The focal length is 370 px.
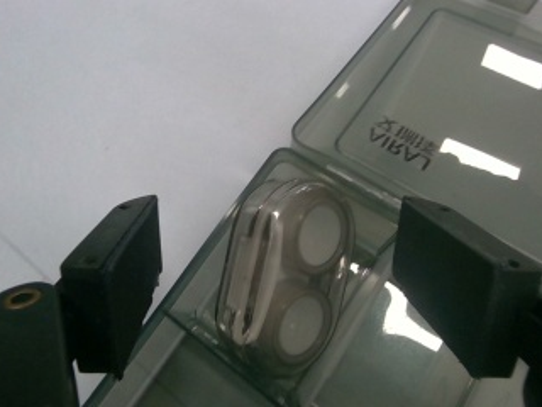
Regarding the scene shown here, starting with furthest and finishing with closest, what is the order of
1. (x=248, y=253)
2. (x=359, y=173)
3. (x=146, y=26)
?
(x=146, y=26) → (x=359, y=173) → (x=248, y=253)

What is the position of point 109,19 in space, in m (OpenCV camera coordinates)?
(-0.091, -0.104, 0.200)

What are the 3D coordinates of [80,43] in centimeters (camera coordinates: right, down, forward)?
(-10.5, -8.8, 19.5)

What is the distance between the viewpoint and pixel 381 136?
16.4cm

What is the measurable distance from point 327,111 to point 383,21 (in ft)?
0.199

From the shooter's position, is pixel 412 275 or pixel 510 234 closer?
pixel 412 275

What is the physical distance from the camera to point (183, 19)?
0.198 meters

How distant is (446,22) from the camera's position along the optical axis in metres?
0.186

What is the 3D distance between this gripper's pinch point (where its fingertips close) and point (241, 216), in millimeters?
10

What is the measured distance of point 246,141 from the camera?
17.1 centimetres

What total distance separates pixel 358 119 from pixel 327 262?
2.95 inches

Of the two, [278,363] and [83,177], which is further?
[83,177]

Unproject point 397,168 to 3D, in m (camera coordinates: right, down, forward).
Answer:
(0.053, -0.015, 0.159)

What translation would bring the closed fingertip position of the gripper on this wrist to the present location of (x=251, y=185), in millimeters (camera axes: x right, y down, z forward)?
(-10, -14, 50)

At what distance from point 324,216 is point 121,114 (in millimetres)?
119

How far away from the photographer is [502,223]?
0.151 meters

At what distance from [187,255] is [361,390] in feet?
0.274

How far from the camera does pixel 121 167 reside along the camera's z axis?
168 mm

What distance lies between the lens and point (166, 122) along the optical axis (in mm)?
176

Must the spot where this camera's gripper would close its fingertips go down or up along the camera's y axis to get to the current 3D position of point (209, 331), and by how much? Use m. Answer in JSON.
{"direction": "down", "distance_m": 0.043}

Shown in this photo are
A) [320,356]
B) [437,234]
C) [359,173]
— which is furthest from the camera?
[359,173]

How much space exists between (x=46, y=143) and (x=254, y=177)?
106 mm

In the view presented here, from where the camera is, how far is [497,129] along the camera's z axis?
165 mm

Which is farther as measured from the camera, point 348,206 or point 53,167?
point 53,167

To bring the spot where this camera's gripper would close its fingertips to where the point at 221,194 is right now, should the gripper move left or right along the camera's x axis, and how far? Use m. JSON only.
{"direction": "left", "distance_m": 0.023}

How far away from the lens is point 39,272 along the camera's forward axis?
0.152 metres
